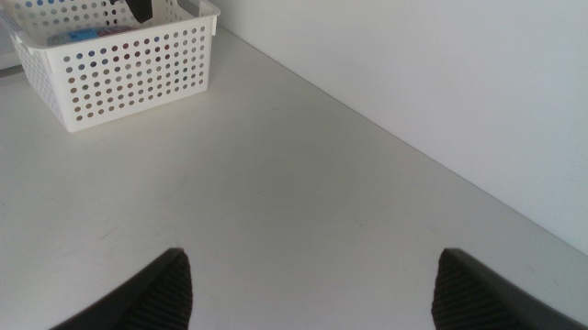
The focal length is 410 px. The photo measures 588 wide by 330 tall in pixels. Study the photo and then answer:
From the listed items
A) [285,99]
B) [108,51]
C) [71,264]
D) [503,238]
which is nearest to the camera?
[71,264]

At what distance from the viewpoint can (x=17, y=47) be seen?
0.567 meters

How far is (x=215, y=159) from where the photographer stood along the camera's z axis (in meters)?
0.630

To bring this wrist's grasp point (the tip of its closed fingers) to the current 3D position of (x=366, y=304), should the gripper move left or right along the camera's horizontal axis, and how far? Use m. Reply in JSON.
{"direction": "right", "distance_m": 0.078}

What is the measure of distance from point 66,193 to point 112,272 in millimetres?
139

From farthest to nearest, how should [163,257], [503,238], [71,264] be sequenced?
[503,238] > [71,264] > [163,257]

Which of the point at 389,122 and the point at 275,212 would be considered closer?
the point at 275,212

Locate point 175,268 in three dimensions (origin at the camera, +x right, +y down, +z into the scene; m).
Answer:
(-0.029, 0.026, 0.103)

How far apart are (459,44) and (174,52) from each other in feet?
1.342

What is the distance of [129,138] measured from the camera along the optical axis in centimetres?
63.0

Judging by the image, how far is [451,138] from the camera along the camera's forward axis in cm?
65.3

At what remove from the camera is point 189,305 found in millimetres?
117

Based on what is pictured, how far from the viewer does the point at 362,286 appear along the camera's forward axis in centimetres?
50.3

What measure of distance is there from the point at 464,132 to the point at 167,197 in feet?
1.459

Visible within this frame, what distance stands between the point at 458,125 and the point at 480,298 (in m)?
0.588

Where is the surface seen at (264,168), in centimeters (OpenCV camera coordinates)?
(-4.5, 0.6, 63.1)

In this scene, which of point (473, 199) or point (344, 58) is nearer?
point (473, 199)

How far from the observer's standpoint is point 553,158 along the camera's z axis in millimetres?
566

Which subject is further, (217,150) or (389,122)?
(389,122)

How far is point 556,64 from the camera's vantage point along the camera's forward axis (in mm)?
510

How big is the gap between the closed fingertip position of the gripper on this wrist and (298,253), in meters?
0.414

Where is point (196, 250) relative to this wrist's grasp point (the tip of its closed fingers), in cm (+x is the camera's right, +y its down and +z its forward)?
(-12.5, 7.3, 38.6)

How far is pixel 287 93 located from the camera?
790 millimetres

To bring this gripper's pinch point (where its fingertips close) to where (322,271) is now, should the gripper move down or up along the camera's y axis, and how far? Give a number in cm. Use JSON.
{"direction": "down", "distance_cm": 10.0}

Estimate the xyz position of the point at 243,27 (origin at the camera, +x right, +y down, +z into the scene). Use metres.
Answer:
(-0.104, -0.289, 0.874)

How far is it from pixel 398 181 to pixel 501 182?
0.151 m

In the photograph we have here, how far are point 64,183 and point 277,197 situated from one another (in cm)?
28.0
